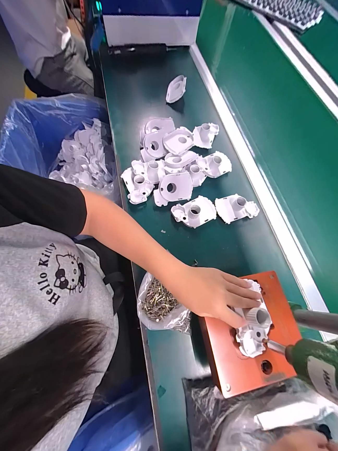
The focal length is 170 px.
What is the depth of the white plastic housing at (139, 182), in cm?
41.9
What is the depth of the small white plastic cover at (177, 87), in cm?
54.0
